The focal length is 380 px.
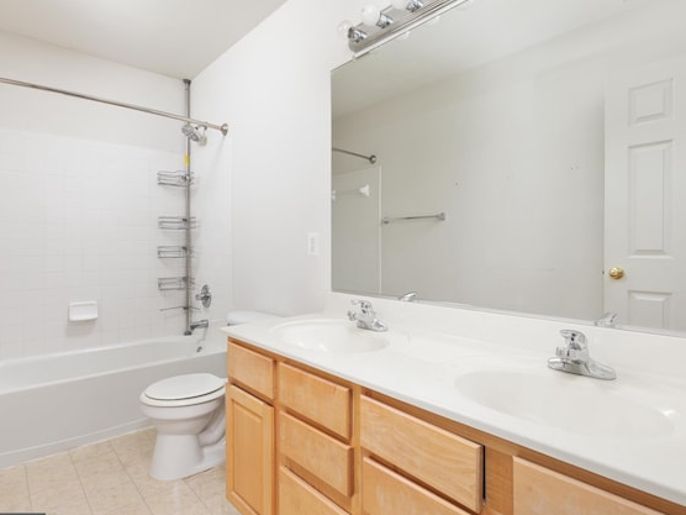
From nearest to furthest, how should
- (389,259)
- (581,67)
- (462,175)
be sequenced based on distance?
(581,67)
(462,175)
(389,259)

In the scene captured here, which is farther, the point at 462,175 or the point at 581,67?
the point at 462,175

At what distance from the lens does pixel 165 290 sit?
3035 mm

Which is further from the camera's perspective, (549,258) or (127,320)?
(127,320)

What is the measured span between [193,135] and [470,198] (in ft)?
7.23

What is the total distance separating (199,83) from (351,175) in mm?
1953

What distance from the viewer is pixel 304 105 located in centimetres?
203

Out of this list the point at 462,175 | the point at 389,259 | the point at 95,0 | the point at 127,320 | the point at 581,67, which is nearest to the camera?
the point at 581,67

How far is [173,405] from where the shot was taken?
183 cm

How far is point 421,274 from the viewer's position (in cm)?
157

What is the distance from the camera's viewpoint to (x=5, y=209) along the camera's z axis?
2.42 meters

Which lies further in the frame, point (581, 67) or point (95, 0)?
point (95, 0)

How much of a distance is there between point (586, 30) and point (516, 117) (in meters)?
0.29

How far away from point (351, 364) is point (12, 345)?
8.31 ft

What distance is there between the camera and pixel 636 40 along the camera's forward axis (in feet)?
3.28

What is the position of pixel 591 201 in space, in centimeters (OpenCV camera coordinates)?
(72, -16, 110)

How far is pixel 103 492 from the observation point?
1.82 meters

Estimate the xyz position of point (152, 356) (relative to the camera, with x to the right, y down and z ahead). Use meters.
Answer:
(-1.40, 0.72, 2.85)

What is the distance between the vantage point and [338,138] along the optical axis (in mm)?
1857

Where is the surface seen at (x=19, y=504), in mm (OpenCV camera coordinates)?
(-1432, 1089, 1731)

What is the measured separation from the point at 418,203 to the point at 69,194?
2439 mm

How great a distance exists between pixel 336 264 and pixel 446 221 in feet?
2.02

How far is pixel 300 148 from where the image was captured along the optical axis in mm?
2071
